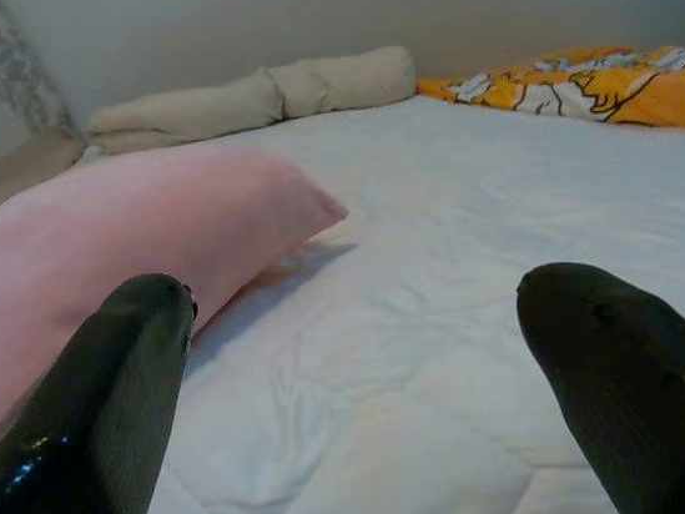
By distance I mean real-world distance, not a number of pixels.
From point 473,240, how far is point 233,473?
345 millimetres

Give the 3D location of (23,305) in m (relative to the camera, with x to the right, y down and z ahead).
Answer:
(-0.197, 0.030, 0.302)

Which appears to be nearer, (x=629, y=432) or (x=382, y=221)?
(x=629, y=432)

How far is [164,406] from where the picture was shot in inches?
3.38

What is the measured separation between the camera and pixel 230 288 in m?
0.424

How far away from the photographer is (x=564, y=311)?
0.089m

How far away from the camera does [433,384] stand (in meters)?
0.349

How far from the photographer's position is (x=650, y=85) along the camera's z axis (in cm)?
81.9

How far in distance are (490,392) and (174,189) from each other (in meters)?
0.278

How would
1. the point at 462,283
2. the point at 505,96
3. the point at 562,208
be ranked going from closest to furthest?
1. the point at 462,283
2. the point at 562,208
3. the point at 505,96

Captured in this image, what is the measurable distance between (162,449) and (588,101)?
0.982 meters

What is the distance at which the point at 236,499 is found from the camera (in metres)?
0.293

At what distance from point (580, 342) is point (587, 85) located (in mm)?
974

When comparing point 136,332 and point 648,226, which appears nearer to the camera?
point 136,332

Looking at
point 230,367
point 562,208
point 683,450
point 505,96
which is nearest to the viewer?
point 683,450

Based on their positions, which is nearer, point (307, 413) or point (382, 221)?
point (307, 413)

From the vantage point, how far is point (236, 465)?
310 millimetres

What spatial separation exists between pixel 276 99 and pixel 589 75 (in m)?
0.703

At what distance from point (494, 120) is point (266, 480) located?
866 mm

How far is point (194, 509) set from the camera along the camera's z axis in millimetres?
291

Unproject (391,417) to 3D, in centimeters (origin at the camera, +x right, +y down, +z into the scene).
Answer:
(3.1, 10.4, 32.8)

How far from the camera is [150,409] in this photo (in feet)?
0.255

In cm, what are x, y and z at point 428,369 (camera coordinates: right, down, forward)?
(6.1, 8.0, 36.2)
